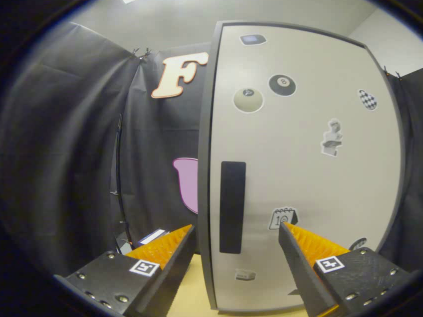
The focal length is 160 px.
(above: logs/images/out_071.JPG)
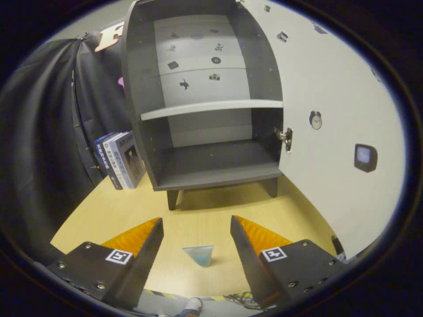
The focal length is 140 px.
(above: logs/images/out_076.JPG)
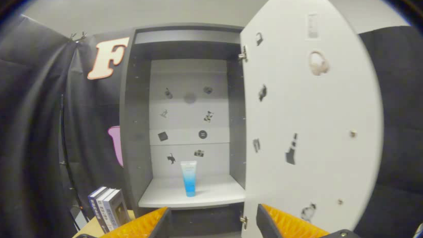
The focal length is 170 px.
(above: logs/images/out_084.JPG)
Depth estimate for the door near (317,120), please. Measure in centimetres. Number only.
20.9
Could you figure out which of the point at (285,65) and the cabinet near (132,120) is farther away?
cabinet near (132,120)
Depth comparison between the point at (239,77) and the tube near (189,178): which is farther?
point at (239,77)
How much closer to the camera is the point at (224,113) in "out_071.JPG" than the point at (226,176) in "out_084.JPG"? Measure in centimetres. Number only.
46.2
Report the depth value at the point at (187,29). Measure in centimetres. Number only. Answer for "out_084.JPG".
46.2
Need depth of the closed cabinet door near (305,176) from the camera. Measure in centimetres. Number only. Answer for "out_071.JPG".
19.1
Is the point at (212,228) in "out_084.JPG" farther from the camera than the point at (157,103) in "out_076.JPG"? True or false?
true
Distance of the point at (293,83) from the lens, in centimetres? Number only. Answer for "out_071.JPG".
19.7
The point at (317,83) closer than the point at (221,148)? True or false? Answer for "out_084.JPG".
true
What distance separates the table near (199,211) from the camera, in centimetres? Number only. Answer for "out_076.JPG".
42.0
